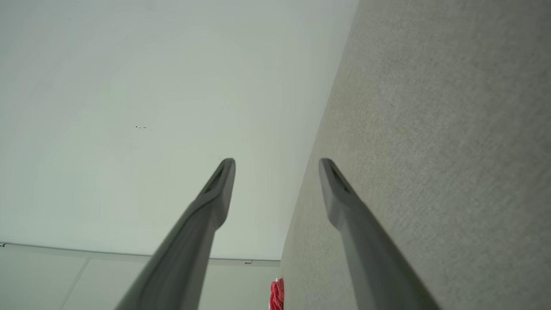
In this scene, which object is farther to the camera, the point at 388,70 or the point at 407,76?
the point at 388,70

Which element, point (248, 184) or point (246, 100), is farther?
point (248, 184)

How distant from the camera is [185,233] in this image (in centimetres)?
6.9

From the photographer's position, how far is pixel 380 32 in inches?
9.67

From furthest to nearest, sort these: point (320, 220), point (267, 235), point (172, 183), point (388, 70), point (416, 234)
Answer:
point (267, 235) → point (172, 183) → point (320, 220) → point (388, 70) → point (416, 234)

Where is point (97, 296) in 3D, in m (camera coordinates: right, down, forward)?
(-0.771, 0.630, 0.867)

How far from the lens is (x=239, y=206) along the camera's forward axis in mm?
901

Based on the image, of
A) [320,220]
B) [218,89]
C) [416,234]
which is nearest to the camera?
[416,234]

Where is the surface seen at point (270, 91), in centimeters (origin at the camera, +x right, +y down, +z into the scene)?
(-0.8, -18.1, 61.8)

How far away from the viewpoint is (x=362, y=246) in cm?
6.5

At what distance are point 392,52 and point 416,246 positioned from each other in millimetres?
189

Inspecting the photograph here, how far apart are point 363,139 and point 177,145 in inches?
25.41

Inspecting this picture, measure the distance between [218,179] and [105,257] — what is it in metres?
1.34

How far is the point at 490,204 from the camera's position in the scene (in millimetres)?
118

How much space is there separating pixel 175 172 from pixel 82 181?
1.277 ft

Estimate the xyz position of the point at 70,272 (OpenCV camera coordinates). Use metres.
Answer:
(-0.951, 0.562, 0.923)

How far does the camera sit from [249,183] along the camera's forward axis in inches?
32.60

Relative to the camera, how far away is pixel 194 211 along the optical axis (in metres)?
0.08

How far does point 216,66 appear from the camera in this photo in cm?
57.6

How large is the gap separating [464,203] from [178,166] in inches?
31.54

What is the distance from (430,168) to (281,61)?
0.50 meters

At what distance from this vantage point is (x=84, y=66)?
567mm

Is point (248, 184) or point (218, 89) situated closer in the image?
point (218, 89)
